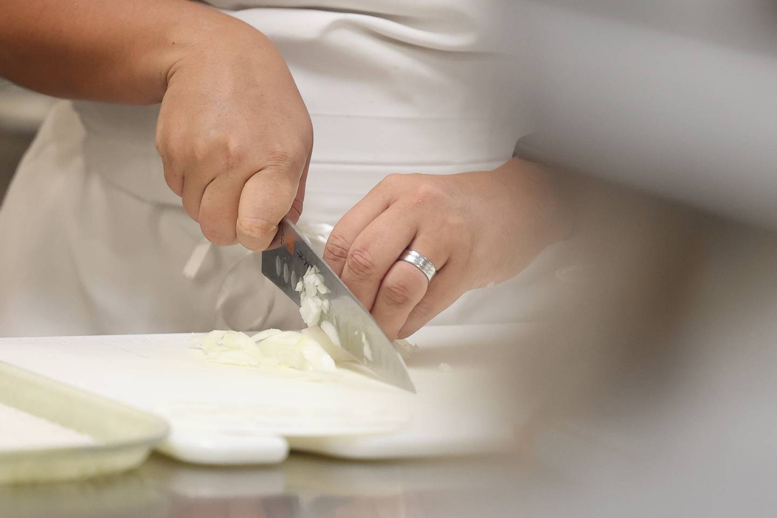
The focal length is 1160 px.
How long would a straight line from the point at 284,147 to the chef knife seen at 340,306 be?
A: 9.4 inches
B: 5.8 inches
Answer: B
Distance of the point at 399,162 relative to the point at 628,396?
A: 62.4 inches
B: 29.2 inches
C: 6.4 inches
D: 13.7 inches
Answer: B
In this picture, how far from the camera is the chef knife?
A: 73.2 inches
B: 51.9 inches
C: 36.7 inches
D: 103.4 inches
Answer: C
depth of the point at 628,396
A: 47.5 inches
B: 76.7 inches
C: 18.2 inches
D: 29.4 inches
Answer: C
